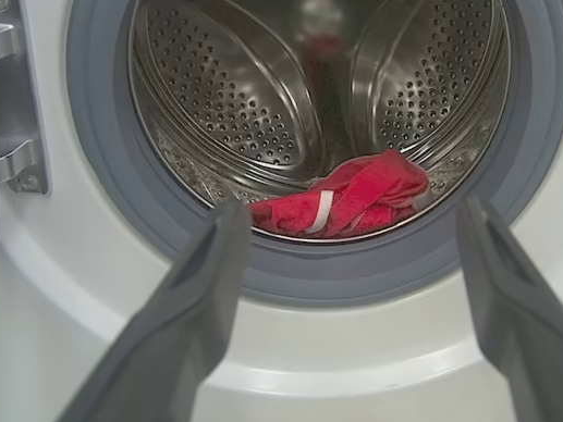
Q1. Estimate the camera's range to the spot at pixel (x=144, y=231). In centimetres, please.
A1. around 39.8 centimetres

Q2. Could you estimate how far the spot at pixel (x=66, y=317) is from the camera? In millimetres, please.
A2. around 421 millimetres

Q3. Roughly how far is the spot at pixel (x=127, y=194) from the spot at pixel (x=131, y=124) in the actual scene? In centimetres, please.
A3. around 5.0 centimetres

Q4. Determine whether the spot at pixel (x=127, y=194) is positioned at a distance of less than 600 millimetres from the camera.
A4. yes

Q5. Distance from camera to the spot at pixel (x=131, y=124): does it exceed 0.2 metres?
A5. yes

